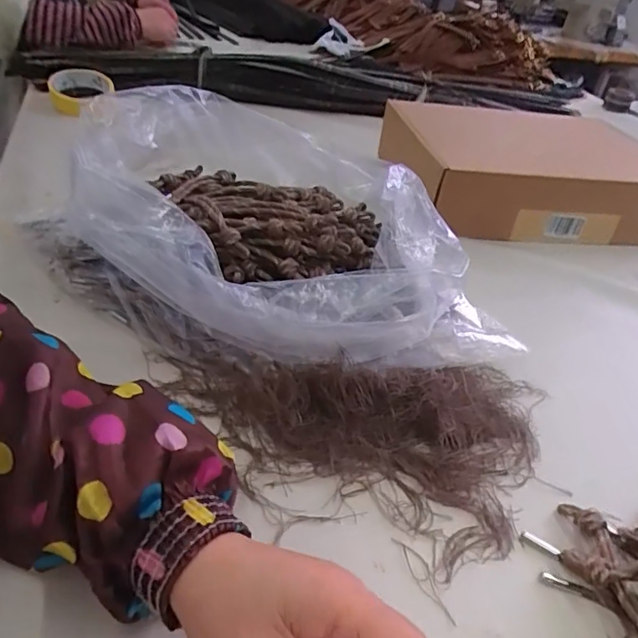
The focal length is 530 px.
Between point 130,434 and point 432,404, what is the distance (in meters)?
0.217

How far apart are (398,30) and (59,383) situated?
1.496 metres

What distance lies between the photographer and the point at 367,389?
39.2 centimetres

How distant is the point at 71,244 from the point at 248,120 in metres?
0.256

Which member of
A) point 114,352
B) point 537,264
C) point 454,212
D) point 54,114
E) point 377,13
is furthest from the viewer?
point 377,13

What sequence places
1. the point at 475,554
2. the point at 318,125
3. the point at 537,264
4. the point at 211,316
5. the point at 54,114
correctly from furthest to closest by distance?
1. the point at 318,125
2. the point at 54,114
3. the point at 537,264
4. the point at 211,316
5. the point at 475,554

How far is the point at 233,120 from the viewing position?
0.595 meters

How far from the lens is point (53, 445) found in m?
0.268

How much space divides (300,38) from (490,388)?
1.265 metres

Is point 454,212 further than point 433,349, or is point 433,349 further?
point 454,212

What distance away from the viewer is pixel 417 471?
0.365 meters

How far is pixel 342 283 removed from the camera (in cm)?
37.2

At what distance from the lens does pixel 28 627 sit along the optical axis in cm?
26.4

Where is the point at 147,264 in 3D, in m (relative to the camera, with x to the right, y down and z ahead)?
(-0.127, -0.040, 0.392)

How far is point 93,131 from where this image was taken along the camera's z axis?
470mm

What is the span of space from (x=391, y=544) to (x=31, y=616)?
0.200m

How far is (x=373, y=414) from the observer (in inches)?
14.77

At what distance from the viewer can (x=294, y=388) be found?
1.240ft

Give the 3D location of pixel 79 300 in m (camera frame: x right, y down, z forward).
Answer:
(-0.210, -0.017, 0.465)

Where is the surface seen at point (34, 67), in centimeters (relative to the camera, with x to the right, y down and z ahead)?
(-49.8, -44.1, 92.7)

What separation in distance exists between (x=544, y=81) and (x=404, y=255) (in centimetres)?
108.4

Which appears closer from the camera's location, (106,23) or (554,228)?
(554,228)

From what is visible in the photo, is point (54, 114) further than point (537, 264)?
Yes
